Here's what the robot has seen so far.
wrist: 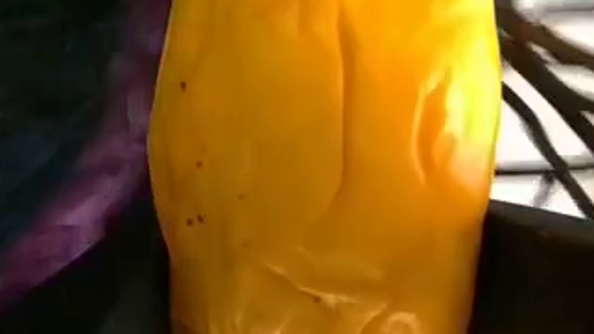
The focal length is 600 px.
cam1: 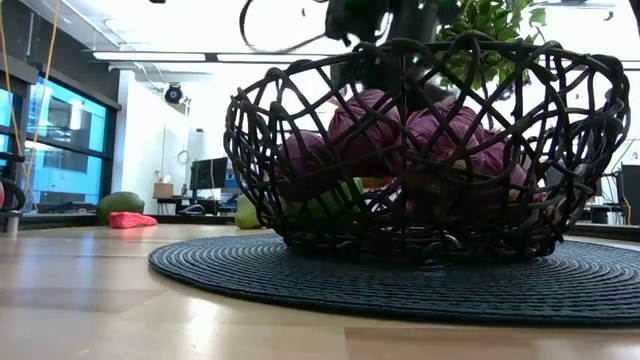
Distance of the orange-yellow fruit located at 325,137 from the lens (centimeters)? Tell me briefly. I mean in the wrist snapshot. 7.4 cm or so.
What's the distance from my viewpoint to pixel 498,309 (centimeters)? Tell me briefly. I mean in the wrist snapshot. Close to 8.3 cm.
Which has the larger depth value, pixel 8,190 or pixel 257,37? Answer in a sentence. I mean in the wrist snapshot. I'd go with pixel 8,190.
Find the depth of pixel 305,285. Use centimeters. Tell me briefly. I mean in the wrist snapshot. Depth: 7.9 cm.
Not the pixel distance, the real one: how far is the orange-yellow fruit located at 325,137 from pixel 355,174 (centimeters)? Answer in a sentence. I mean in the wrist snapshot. I get 0.6 cm.
